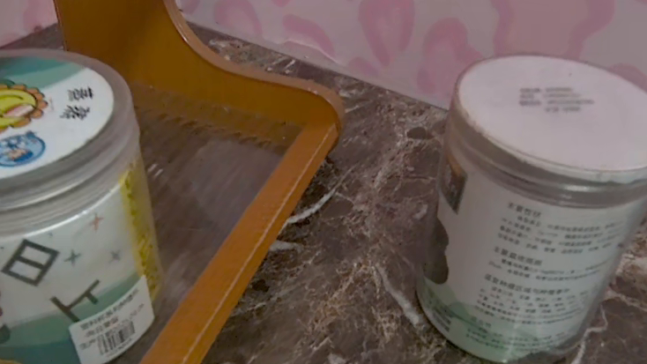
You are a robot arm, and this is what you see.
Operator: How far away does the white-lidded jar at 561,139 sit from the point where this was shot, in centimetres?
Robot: 21 cm
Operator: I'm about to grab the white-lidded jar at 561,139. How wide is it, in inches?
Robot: 3 in
